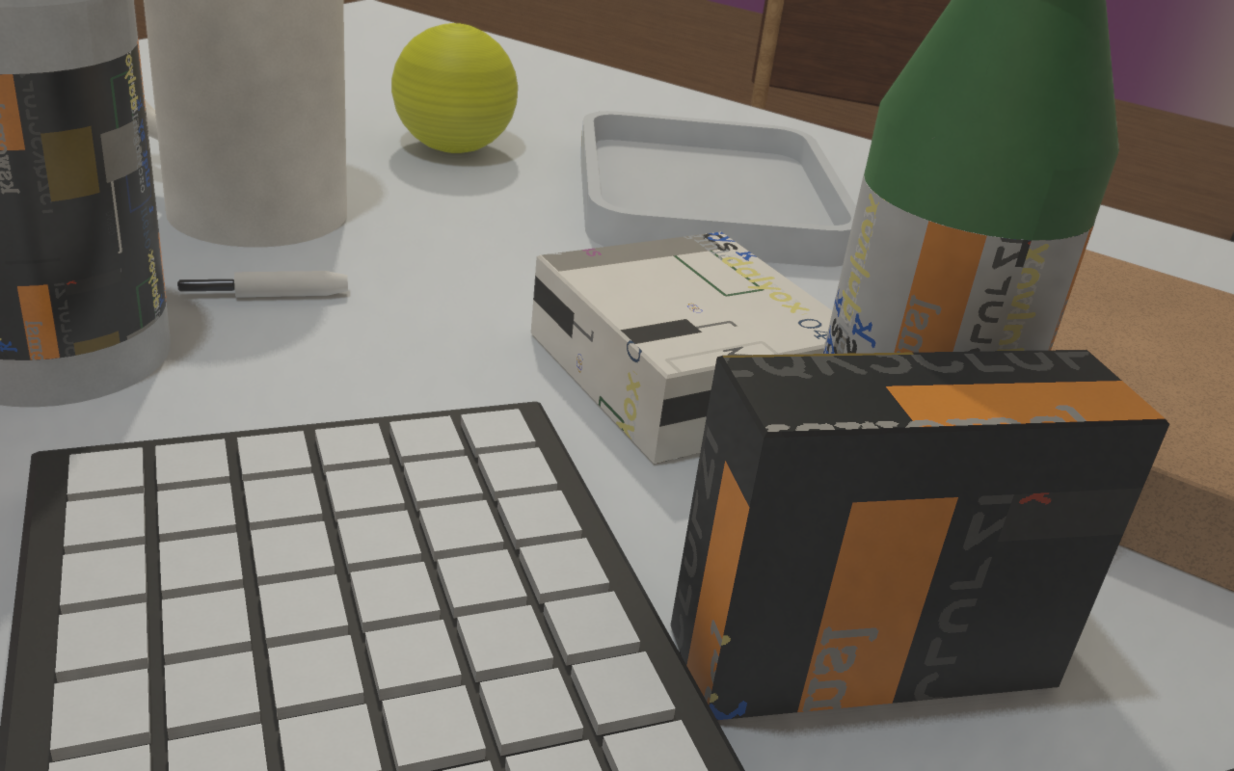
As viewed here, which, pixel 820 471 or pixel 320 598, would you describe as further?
pixel 320 598

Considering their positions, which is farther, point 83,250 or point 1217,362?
point 1217,362

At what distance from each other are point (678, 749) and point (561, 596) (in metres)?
0.048

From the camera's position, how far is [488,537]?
10.23 inches

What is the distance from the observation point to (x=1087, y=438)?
8.71 inches

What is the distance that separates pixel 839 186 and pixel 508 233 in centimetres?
14.9

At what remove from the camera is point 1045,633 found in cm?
24.9

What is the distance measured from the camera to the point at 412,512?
0.270 metres

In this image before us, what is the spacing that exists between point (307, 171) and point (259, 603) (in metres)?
0.217

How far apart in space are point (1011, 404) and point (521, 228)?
270 mm

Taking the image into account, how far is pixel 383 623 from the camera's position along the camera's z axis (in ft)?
0.768

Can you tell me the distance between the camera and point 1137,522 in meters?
0.307

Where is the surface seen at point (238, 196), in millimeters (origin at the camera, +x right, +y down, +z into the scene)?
(-135, -68, 405)

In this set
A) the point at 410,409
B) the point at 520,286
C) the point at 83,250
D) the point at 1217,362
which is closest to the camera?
the point at 83,250

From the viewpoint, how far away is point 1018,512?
0.747 feet

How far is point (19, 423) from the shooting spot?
1.007ft

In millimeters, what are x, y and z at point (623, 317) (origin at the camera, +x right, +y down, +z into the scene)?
(2, -20, 334)
